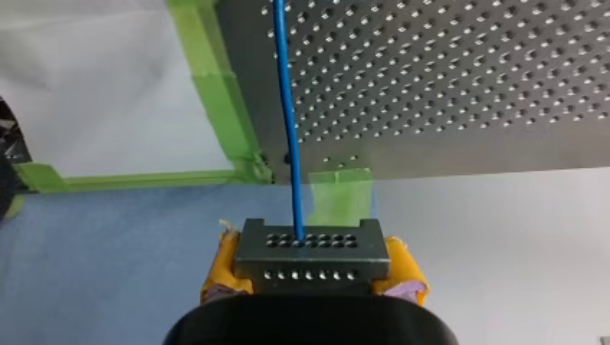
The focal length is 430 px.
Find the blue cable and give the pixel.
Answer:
[288,108]

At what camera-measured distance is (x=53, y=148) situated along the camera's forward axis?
528 mm

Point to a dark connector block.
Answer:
(310, 245)

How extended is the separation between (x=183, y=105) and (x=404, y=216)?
1.386 ft

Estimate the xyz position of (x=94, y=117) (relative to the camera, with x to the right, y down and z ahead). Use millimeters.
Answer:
(-233, -74, 477)

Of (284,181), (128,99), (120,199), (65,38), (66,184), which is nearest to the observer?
(65,38)

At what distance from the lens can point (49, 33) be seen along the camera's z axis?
1.353ft

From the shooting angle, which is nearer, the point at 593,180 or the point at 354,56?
the point at 354,56

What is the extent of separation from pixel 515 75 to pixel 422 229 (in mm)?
395

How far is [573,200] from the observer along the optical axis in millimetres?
699

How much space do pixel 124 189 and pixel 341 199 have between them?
0.286m

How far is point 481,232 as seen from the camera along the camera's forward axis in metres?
0.735

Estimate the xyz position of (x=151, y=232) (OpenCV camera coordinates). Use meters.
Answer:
(-0.236, 0.072, 0.660)

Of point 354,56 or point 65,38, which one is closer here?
point 354,56

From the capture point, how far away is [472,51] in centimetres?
36.1

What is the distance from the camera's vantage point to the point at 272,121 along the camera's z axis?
1.453 feet

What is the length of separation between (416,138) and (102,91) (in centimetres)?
32.4

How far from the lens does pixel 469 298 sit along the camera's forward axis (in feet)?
2.713

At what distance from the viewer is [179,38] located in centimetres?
38.7
